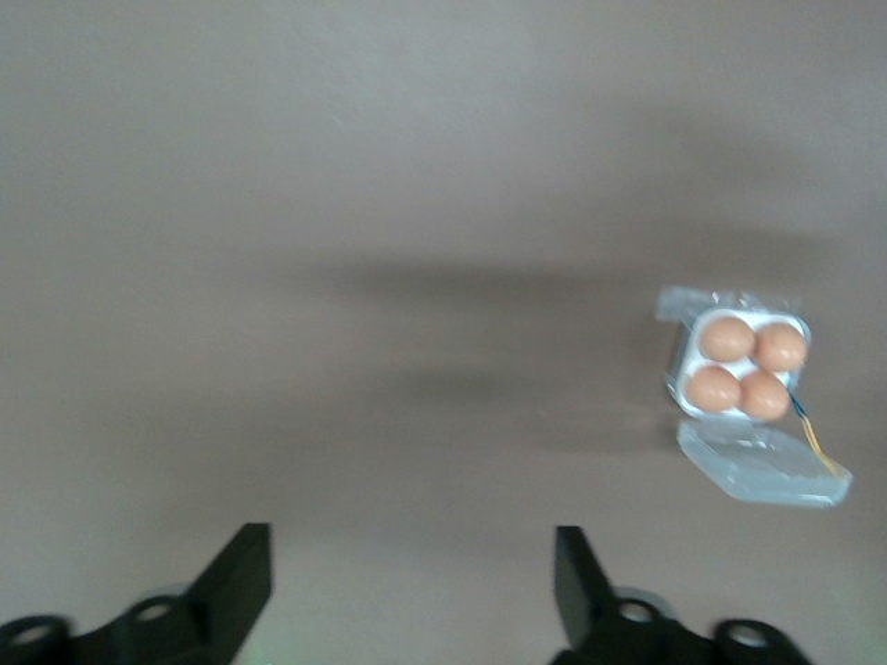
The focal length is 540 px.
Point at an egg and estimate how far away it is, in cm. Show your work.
Position in the image: (728, 338)
Edges: (700, 339), (754, 339)
Apparent span = 754 - 700 = 54 px
Real span: about 4.5 cm
Distance from the camera = focal length * real span / apparent span = 540 * 4.5 / 54 = 45.0 cm
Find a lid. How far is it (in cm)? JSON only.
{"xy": [750, 450], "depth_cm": 45.3}
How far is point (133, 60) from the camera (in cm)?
40.0
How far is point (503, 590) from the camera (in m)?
0.571
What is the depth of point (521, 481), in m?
0.529
